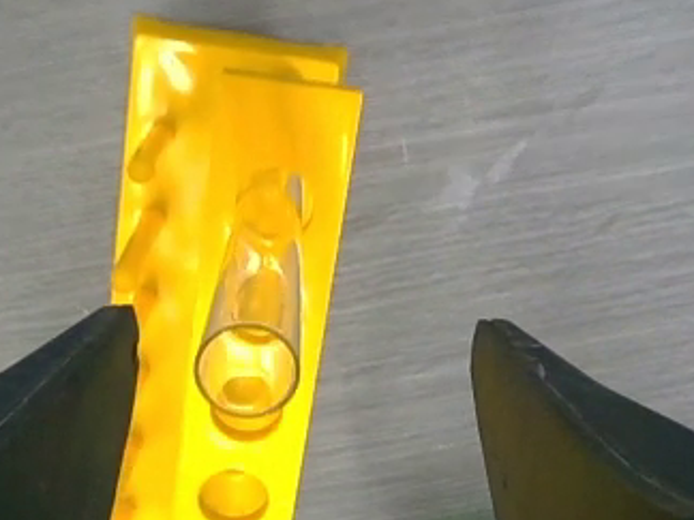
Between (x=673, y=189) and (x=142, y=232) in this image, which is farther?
(x=673, y=189)

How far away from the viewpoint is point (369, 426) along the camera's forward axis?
1.178ft

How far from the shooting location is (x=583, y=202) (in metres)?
0.33

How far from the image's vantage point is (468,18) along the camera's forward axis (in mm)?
307

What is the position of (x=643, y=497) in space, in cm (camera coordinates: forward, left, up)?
(7.3, -2.5, -2.0)

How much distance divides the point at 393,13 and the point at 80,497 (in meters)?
0.23

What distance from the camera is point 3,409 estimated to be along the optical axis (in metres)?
0.10

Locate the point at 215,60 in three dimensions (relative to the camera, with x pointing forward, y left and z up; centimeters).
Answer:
(28.9, 4.6, 7.0)

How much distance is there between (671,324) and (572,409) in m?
0.28

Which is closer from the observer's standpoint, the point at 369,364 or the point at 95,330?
the point at 95,330

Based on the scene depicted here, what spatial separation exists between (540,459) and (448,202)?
22.8 centimetres

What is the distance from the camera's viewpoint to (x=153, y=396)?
1.082 feet

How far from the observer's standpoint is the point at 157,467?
340 mm

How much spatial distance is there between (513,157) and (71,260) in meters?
0.18

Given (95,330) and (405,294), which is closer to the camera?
(95,330)

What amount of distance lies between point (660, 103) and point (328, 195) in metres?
0.16

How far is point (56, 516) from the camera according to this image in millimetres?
107

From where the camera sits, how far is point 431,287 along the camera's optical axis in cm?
34.0

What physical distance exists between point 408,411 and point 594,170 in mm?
125

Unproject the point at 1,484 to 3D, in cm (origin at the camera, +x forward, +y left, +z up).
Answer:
(8.8, 3.7, -2.4)

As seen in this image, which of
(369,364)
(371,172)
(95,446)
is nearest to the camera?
(95,446)

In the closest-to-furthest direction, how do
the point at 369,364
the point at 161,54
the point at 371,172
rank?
the point at 161,54, the point at 371,172, the point at 369,364

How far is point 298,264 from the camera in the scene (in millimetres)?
235
